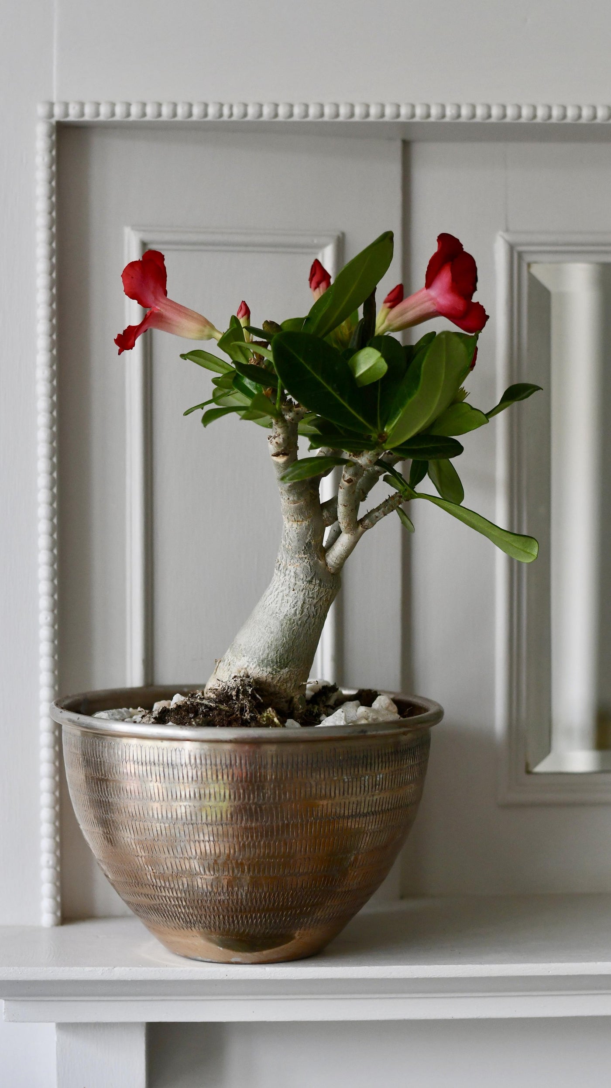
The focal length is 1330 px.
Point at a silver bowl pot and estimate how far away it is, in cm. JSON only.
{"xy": [244, 819], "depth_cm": 76.1}
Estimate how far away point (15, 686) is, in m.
0.936
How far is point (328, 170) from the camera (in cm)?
96.3
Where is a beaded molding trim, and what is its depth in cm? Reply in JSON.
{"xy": [47, 519], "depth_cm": 92.7}
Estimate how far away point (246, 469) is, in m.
0.962
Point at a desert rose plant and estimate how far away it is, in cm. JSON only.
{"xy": [340, 428], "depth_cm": 75.8}
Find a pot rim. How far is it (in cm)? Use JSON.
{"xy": [215, 733], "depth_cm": 75.4}
